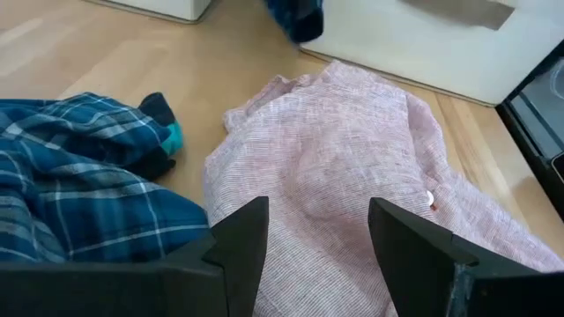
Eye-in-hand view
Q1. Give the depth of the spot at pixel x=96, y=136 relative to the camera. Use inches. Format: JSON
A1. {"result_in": 6.4}

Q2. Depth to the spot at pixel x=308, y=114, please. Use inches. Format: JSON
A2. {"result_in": 7.4}

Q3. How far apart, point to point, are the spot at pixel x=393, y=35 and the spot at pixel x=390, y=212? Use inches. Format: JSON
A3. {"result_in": 12.3}

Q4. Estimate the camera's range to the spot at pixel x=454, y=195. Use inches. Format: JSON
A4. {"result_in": 8.3}

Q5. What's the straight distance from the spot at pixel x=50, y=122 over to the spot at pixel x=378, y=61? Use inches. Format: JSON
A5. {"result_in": 13.3}

